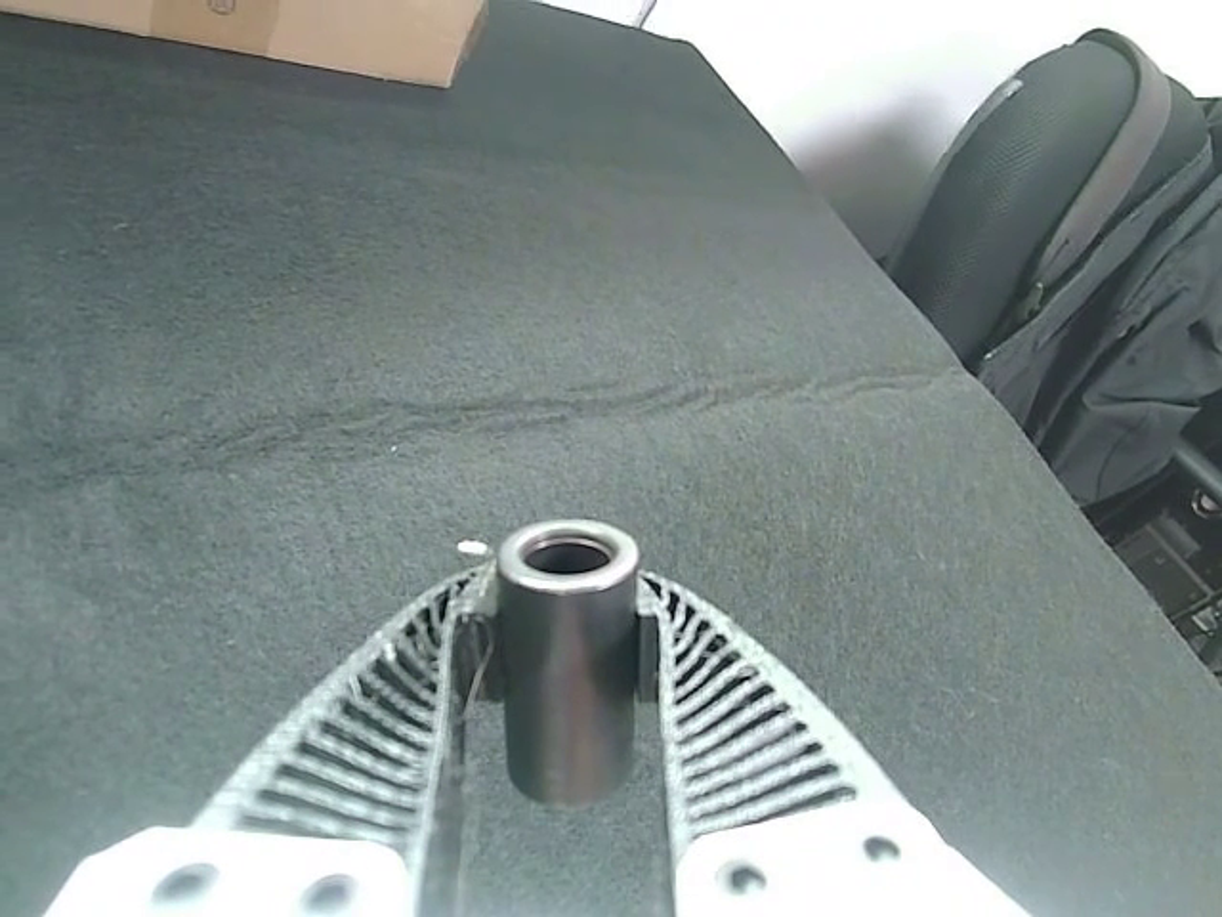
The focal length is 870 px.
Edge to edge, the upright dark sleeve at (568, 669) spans 2.0 cm.
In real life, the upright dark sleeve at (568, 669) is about 4.1 cm long.
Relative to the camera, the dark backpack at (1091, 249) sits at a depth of 70.9 cm.
